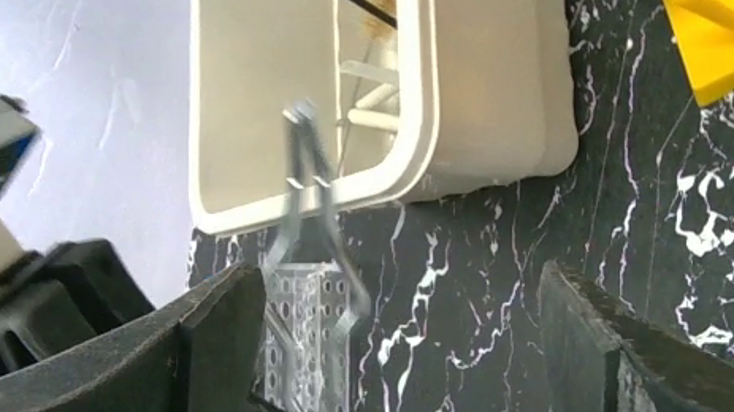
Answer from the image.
the white bin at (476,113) side relative to gripper (left/right)	Right
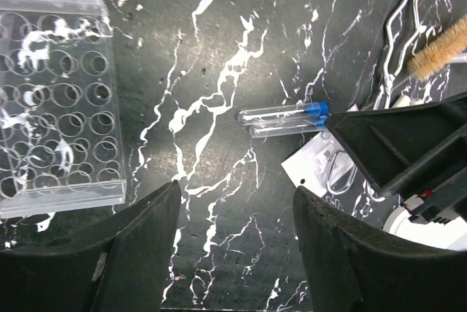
the tan brush side relative to gripper (left/right)	Right
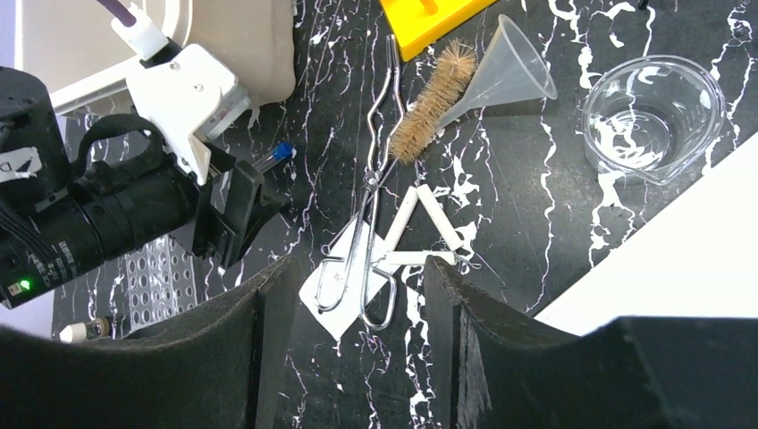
the beige bin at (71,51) side relative to gripper (left/right)	Left
